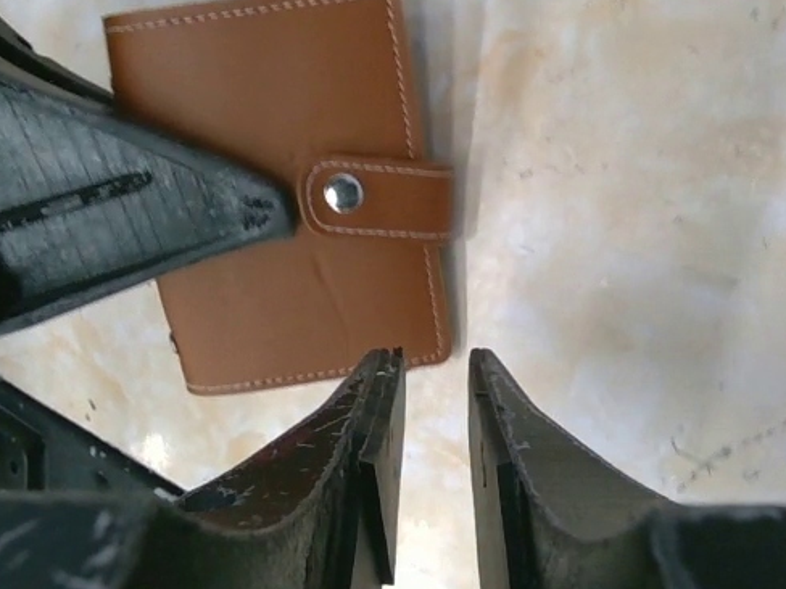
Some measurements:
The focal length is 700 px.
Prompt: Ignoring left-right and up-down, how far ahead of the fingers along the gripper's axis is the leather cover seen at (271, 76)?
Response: 6.7 centimetres

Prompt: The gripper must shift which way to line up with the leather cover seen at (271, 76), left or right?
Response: Left

